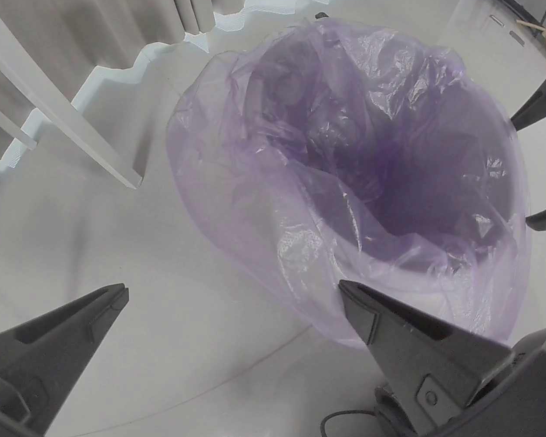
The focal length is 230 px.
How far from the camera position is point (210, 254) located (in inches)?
13.39

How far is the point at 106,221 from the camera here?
332 millimetres

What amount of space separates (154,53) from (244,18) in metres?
0.298

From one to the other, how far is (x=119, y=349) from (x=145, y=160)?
33.5 centimetres

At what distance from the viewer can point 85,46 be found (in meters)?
0.320

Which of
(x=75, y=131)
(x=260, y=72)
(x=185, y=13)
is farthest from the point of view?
(x=185, y=13)

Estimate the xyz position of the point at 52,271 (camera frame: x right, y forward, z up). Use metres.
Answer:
(-0.399, 0.297, -0.122)

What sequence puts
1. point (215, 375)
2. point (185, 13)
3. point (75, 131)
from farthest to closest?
point (185, 13) → point (215, 375) → point (75, 131)

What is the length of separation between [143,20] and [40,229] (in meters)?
0.552

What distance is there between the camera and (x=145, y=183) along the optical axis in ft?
1.171

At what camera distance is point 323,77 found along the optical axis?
7.57 inches

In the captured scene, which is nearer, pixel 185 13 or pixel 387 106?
pixel 387 106

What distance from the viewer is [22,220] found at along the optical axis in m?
0.308

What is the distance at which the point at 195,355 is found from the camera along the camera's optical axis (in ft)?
0.969

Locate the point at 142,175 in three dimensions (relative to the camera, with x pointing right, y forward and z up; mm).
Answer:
(-237, 361, 74)

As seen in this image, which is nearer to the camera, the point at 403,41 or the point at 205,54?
the point at 403,41

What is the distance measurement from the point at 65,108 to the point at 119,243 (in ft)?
0.780

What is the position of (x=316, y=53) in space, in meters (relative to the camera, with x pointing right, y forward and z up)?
(0.047, 0.174, 0.147)

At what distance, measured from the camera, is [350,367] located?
1.014 ft

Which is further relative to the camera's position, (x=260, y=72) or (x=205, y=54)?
(x=205, y=54)

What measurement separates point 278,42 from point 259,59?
2.8 centimetres

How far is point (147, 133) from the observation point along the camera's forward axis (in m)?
0.385

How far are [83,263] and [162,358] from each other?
210mm
